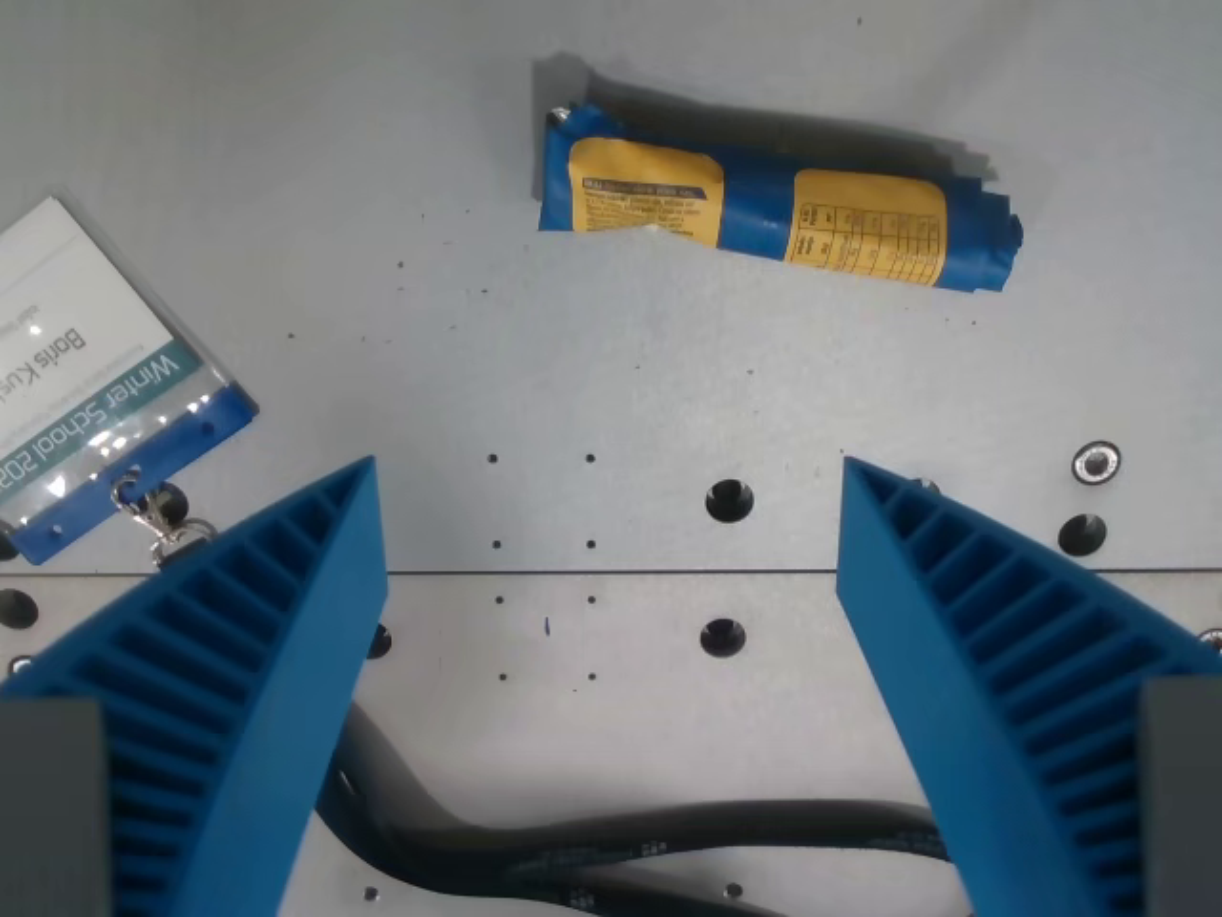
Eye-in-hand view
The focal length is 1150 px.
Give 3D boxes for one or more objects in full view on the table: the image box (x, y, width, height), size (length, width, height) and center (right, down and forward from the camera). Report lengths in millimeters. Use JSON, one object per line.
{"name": "blue cylindrical package", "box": [540, 105, 482, 187], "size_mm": [152, 35, 34], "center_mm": [55, -83, 375]}

